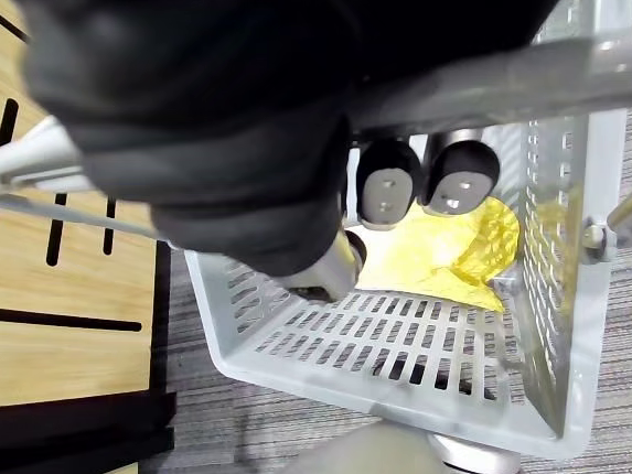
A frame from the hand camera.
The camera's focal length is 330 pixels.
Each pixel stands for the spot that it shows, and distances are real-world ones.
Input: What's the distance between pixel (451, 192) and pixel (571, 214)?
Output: 11.9 centimetres.
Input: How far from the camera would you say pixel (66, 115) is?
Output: 5.2 centimetres.
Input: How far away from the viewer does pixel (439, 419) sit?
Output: 21.0 centimetres.
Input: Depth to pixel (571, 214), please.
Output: 17.2 centimetres.
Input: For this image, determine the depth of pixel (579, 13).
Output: 16.2 centimetres.
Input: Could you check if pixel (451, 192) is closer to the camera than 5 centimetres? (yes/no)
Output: No.
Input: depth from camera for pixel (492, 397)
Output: 22.7 centimetres.
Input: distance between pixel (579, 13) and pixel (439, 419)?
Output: 23.6 centimetres.
